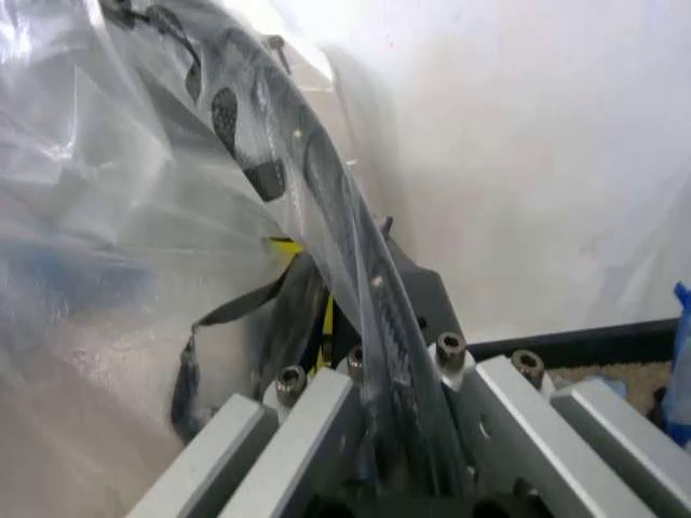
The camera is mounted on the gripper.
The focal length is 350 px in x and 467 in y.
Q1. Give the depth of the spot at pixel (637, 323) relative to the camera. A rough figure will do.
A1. The camera sees the spot at pixel (637, 323) at a depth of 17 inches.

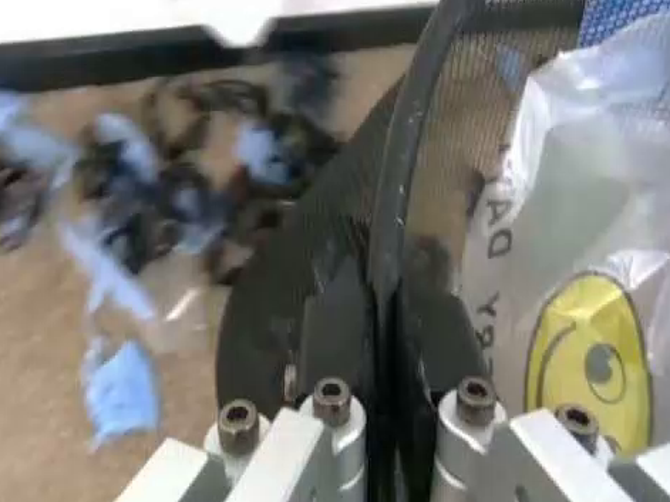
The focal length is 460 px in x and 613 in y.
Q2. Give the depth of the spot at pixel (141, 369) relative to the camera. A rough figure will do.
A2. The camera sees the spot at pixel (141, 369) at a depth of 16 inches.

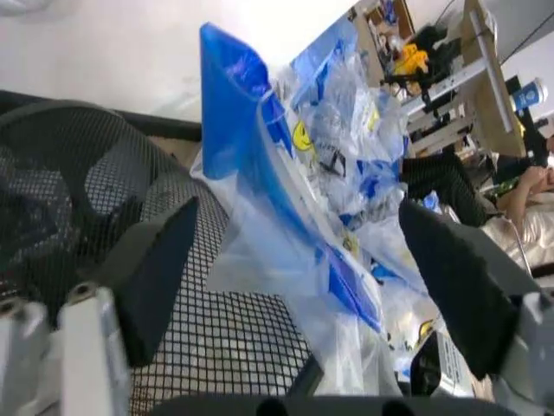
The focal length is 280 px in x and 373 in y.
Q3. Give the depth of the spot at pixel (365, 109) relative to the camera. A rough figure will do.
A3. The camera sees the spot at pixel (365, 109) at a depth of 37 inches.

